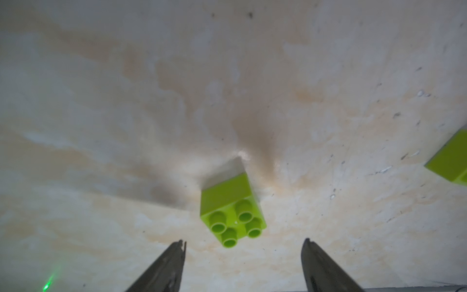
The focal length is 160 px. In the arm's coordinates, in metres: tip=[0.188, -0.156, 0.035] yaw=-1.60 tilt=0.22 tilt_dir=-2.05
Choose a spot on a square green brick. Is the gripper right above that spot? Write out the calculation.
Square green brick: pixel (232, 214)
Spot straight below the gripper: (237, 238)
Gap right in the picture ≈ -0.002 m
Gap up in the picture ≈ 0.017 m
Picture right, in the arm's axes = (cos(yaw), sin(yaw)) = (cos(-1.60), sin(-1.60)) = (-0.029, -1.000)
Picture up, in the arm's axes = (-sin(yaw), cos(yaw)) = (1.000, -0.029)
Move = gap right × picture right + gap up × picture up = -0.002 × (-0.029, -1.000) + 0.017 × (1.000, -0.029) = (0.017, 0.002) m
Goal = tip + move = (0.188, -0.156) + (0.017, 0.002) = (0.205, -0.154) m
Length of the move = √(0.017² + 0.002²) = 0.017 m
Lined up (within 0.02 m)? 0.017 < 0.02, so yes
